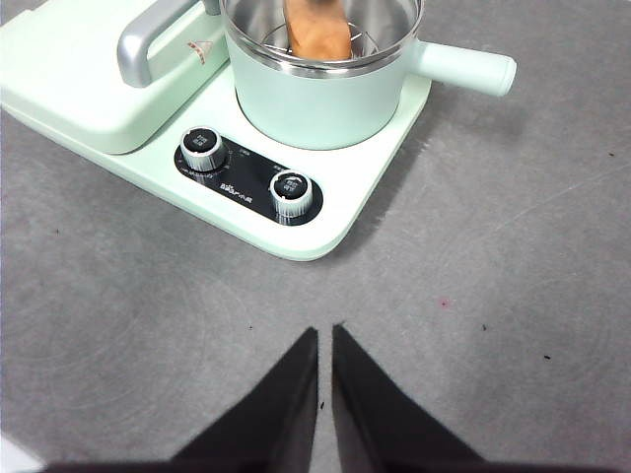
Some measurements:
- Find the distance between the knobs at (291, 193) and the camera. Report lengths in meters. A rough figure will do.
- 0.34 meters
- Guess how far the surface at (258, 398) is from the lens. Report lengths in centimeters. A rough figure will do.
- 8 centimeters
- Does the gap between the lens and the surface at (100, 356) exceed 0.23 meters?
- Yes
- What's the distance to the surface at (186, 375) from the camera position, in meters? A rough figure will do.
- 0.34 meters
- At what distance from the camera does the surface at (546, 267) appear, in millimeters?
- 402 millimeters
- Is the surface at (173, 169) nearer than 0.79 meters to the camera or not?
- Yes
